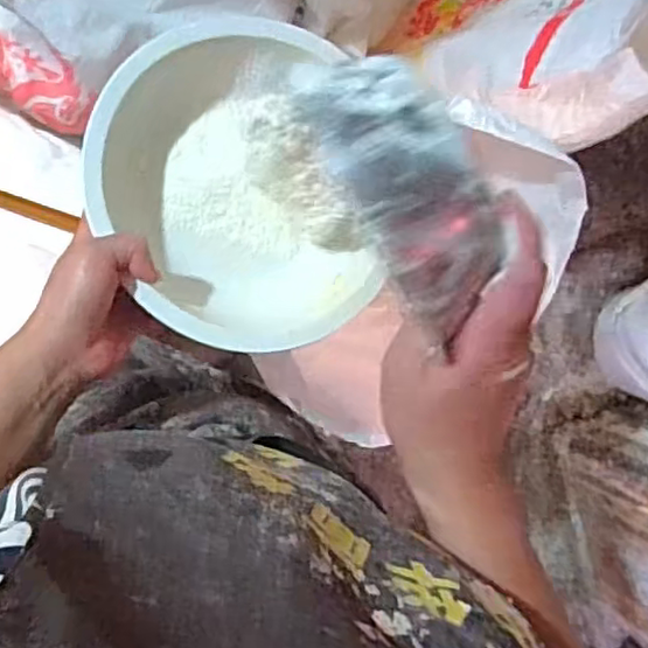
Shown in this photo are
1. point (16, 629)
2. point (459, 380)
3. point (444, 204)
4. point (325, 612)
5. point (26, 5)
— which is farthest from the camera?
point (26, 5)

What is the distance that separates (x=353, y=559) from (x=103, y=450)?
10.1 cm

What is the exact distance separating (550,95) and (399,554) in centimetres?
63.7

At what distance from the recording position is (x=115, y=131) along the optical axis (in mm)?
449

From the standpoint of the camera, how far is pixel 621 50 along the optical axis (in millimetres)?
717

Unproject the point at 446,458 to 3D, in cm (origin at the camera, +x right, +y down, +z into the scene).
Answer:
(5.9, 6.5, 37.6)

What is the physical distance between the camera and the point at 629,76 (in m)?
0.737

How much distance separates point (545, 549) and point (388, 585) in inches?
51.31

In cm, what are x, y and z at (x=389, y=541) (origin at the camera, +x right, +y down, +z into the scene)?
(2.6, 8.8, 31.2)

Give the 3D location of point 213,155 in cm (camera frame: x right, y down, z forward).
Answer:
(-7.8, -11.8, 50.5)

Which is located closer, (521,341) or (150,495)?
(150,495)

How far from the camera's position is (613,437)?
4.519 feet

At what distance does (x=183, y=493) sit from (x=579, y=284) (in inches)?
50.64

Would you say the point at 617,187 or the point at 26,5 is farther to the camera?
the point at 617,187

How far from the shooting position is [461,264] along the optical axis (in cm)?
33.0

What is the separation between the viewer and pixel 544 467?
1.465 metres

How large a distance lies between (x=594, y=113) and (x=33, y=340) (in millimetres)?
624

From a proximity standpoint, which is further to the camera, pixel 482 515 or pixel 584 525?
pixel 584 525

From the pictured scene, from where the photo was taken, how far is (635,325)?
4.325 feet

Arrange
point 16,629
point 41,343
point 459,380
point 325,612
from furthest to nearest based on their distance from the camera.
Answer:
point 41,343
point 459,380
point 325,612
point 16,629

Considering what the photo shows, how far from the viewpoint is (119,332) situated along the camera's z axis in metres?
0.440

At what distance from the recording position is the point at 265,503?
266mm

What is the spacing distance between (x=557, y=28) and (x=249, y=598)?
747 mm
